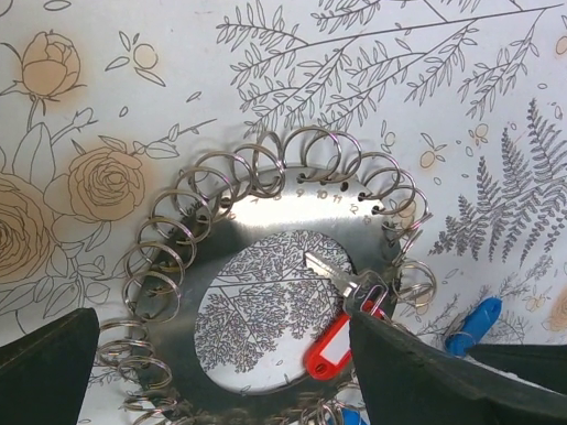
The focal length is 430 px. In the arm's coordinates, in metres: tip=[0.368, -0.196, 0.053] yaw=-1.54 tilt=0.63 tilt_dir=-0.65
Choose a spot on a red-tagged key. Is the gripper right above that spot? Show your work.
Red-tagged key: pixel (328, 356)
Going straight down, the gripper lands at: (189, 282)
Offset right in the picture ≈ 0.073 m
Offset up in the picture ≈ -0.054 m
Picture right, in the arm's axes = (cos(yaw), sin(yaw)) = (cos(-1.54), sin(-1.54)) = (0.031, -1.000)
Picture up, in the arm's axes = (-sin(yaw), cos(yaw)) = (1.000, 0.031)
Move = offset right × picture right + offset up × picture up = 0.073 × (0.031, -1.000) + (-0.054) × (1.000, 0.031) = (-0.052, -0.075) m
New position = tip + move = (0.368, -0.196) + (-0.052, -0.075) = (0.316, -0.271) m
Length of the move = √((-0.052)² + (-0.075)²) = 0.091 m
Lined up (within 0.02 m)? 0.091 ≥ 0.02, so no
